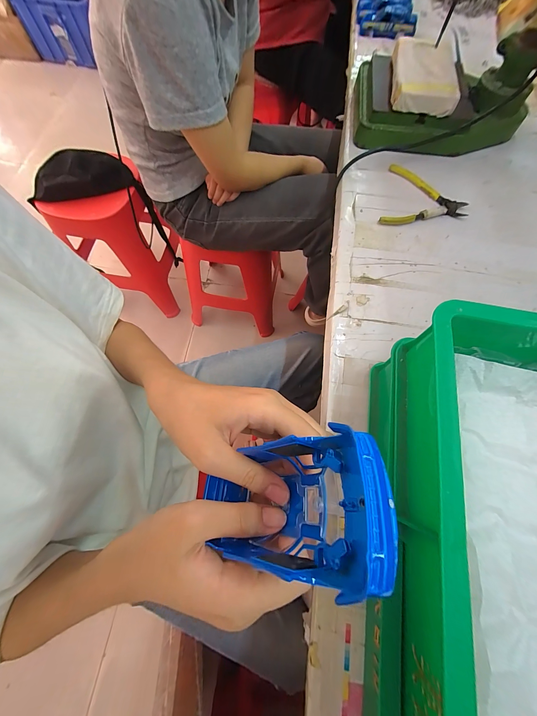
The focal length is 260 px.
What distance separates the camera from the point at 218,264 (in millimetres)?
1276

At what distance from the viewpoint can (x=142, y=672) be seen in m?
0.809

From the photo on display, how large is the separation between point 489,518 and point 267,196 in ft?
2.112

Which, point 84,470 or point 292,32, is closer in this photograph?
point 84,470

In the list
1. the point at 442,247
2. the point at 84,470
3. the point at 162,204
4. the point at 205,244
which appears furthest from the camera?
the point at 205,244

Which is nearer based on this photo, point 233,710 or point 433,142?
point 433,142

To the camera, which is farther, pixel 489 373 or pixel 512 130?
pixel 512 130

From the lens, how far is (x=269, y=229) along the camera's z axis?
630 mm

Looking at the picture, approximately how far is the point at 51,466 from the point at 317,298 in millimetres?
753

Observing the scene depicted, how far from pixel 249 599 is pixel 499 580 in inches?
5.96

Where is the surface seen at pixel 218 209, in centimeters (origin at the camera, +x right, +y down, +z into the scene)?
(-11.7, -34.8, 60.7)

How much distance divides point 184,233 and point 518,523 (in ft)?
2.527

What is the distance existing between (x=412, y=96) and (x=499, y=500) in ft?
1.991

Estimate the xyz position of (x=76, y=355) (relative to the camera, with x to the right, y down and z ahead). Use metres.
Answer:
(-0.169, -0.002, 0.227)

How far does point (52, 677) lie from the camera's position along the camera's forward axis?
81.2cm

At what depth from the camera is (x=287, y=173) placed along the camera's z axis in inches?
23.78

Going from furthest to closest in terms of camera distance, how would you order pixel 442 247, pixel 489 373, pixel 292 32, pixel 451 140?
pixel 292 32, pixel 451 140, pixel 442 247, pixel 489 373

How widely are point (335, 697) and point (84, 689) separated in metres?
1.108

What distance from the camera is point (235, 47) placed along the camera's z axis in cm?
46.9

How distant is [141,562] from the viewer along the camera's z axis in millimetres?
144

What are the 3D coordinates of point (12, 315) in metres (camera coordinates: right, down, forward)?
(-0.188, -0.031, 0.190)

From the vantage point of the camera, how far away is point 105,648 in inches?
32.42

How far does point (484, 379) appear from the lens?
8.26 inches
